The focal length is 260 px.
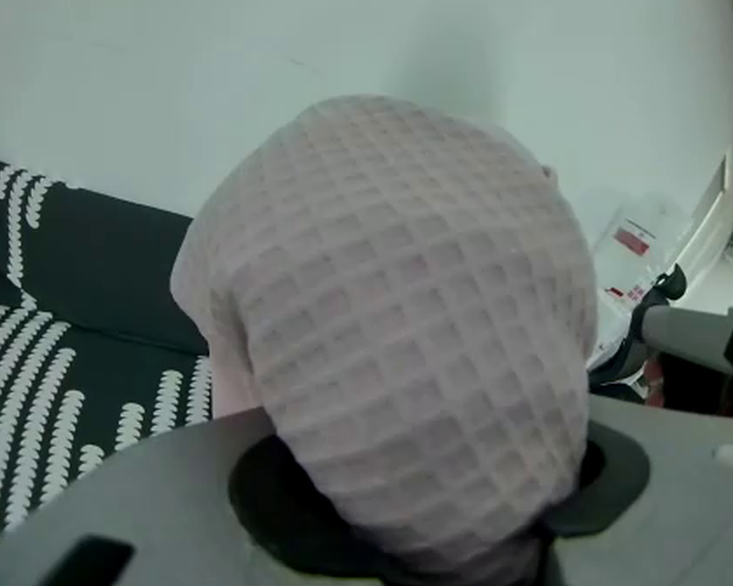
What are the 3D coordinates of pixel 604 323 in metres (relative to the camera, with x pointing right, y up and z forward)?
(0.932, -0.159, 0.782)

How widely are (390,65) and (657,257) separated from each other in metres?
1.147

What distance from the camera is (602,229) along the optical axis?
846 mm

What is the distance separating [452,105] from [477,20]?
0.204 m

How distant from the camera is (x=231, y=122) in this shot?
436mm

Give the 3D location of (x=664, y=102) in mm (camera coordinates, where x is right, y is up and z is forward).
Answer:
(1156, 763, 443)

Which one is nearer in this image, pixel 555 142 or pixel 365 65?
pixel 365 65

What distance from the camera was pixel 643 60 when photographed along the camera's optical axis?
347 mm

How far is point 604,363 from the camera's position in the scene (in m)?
1.048

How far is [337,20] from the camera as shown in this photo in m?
0.340

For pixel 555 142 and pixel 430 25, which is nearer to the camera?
pixel 430 25

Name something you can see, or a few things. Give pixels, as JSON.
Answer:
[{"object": "cloth", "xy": [407, 339]}]

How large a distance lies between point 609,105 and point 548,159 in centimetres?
32.6

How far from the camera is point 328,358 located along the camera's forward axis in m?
0.071

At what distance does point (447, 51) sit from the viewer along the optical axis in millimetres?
392

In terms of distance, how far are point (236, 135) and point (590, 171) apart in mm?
1057

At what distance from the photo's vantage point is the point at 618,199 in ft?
2.455

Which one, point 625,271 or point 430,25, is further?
point 625,271
